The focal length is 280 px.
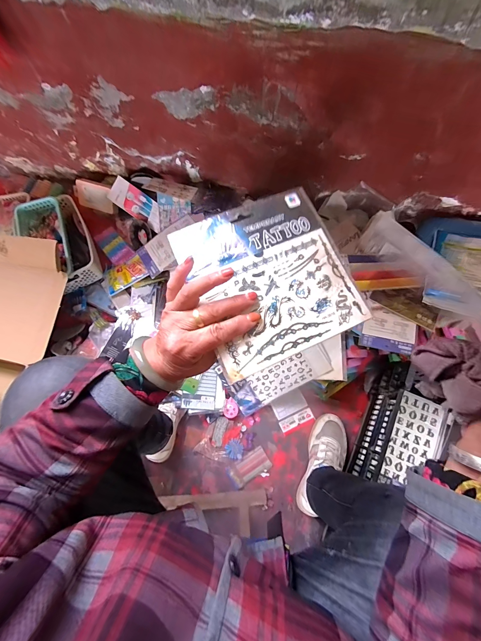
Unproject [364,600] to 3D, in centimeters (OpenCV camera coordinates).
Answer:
(13.7, 30.8, 30.4)

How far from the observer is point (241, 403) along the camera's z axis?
75.8 centimetres

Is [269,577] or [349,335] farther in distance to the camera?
[349,335]

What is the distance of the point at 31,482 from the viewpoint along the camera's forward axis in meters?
0.27

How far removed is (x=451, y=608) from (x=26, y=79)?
110.1cm

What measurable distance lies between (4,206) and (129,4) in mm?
763

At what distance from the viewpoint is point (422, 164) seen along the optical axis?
665 mm

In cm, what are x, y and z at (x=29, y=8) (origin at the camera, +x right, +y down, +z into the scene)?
(-38.4, -57.0, 50.4)

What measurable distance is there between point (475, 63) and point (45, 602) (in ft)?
2.80

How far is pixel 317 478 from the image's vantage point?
2.021 ft

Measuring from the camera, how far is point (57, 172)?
947mm

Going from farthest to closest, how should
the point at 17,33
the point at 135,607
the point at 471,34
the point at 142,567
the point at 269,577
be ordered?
the point at 17,33 > the point at 471,34 > the point at 269,577 > the point at 142,567 > the point at 135,607

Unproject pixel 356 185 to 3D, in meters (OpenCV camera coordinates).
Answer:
(0.316, -0.370, 0.754)

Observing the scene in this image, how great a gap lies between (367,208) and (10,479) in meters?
0.94

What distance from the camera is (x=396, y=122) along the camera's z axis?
1.891ft

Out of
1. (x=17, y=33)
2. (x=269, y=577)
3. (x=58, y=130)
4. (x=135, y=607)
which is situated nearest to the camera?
(x=135, y=607)

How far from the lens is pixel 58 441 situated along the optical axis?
0.28 metres

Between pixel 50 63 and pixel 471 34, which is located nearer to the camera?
pixel 471 34

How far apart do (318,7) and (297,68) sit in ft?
0.29

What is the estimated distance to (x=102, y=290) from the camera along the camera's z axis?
0.87 m

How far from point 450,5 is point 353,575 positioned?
80.0 centimetres

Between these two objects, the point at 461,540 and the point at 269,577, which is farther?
the point at 269,577

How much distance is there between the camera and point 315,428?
2.410 feet
